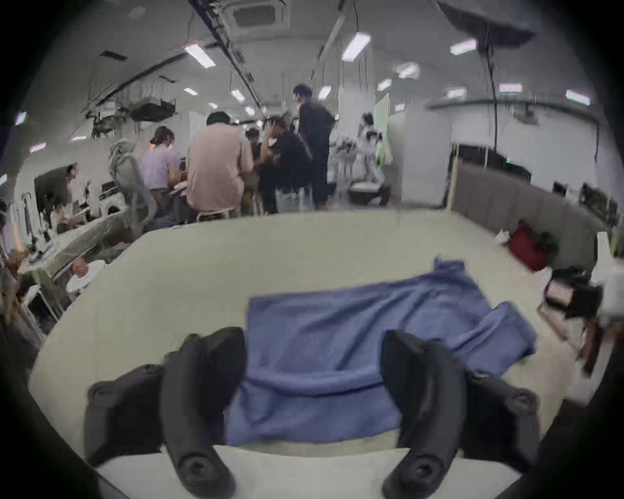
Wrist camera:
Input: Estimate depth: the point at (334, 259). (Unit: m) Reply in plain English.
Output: The distance from the camera to the point at (334, 259) is 0.547 m.
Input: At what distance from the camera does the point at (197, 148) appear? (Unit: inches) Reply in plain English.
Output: In this image, the depth of the point at (197, 148) is roughly 37.8 in.
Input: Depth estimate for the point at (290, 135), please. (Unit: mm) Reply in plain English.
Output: Seen from the camera, the point at (290, 135) lies at a depth of 1568 mm.
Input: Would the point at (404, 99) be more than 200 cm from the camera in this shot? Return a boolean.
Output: True
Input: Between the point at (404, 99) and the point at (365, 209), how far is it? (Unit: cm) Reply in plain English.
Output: The distance from the point at (365, 209) to the point at (404, 99) is 570.9 cm.
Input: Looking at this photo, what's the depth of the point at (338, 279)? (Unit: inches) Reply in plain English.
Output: In camera coordinates, the point at (338, 279) has a depth of 18.1 in.
